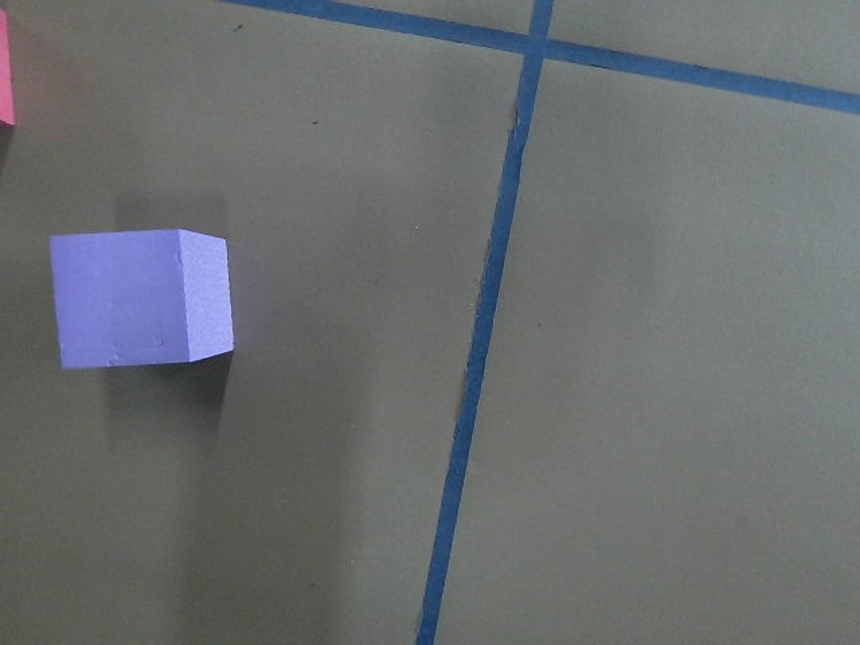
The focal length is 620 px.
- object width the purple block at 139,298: 8 centimeters.
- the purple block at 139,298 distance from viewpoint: 28 centimeters.
